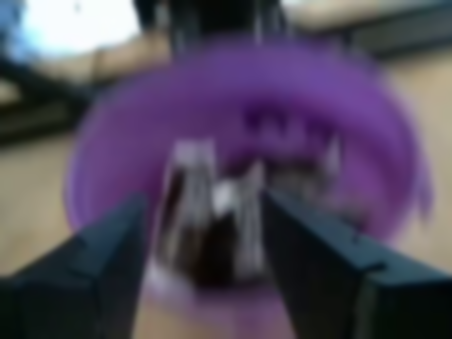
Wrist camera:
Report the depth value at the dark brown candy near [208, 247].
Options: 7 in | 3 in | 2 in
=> 7 in
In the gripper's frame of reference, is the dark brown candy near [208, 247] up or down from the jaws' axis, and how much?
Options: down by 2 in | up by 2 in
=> down by 2 in
